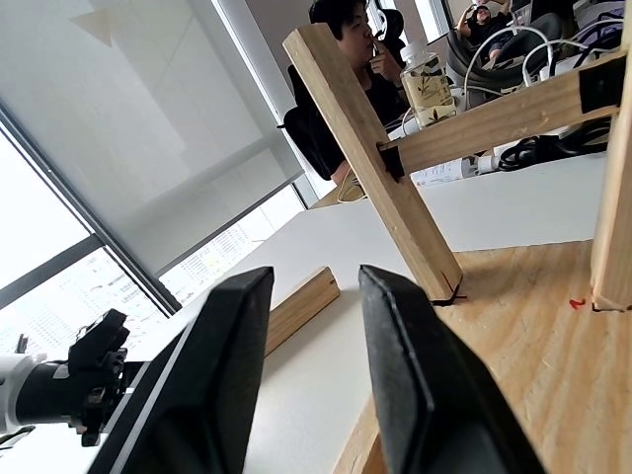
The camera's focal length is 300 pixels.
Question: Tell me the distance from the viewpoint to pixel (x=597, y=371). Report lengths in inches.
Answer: Approx. 5.4 inches

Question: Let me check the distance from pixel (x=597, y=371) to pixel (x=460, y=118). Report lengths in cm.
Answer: Approx. 14.5 centimeters

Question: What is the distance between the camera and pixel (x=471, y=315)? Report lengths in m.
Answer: Approx. 0.202 meters

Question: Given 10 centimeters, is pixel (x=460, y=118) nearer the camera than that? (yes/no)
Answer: No

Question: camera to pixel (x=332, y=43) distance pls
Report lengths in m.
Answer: Approx. 0.209 meters

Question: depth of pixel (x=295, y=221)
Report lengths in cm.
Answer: Approx. 71.6 centimeters

